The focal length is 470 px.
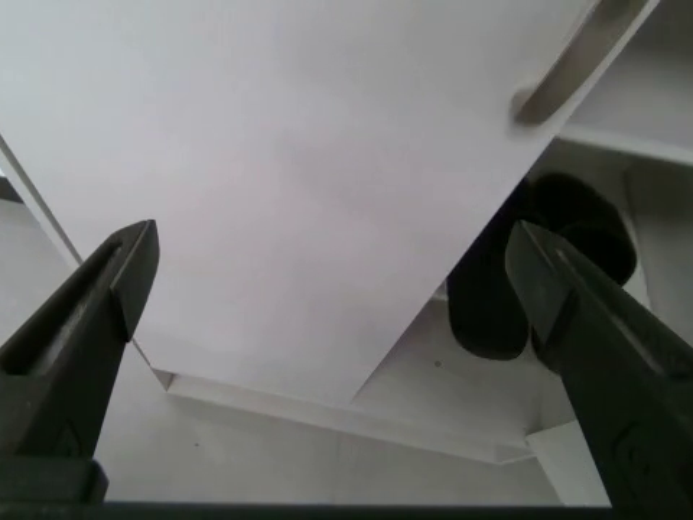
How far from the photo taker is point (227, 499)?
0.637 meters

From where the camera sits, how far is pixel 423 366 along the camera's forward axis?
61.4 centimetres

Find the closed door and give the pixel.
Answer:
(276, 172)

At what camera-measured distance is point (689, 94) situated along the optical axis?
0.971 feet

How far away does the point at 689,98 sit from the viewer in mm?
294

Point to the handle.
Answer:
[573, 65]
